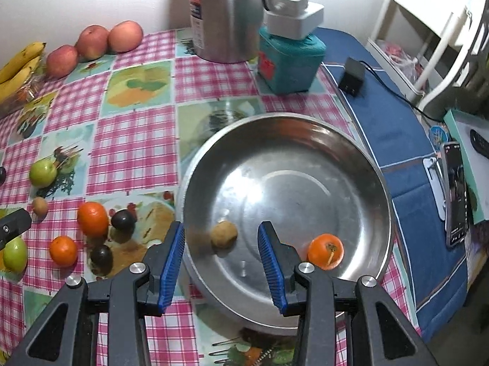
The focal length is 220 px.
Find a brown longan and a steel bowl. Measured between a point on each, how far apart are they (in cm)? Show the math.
Brown longan: at (224, 235), depth ≈ 19.4 cm
Steel bowl: at (376, 176), depth ≈ 20.3 cm
Gap in the image plane ≈ 18.4 cm
Depth gap = 20.3 − 19.4 = 0.9 cm
Straight-line distance = √(gap in the image plane² + depth gap²) = √(18.4² + 0.9²) = 18.4 cm
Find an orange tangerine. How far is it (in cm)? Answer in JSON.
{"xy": [326, 251], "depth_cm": 17.2}
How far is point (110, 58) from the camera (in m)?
0.364
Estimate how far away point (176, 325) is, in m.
0.170
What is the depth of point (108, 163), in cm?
25.2
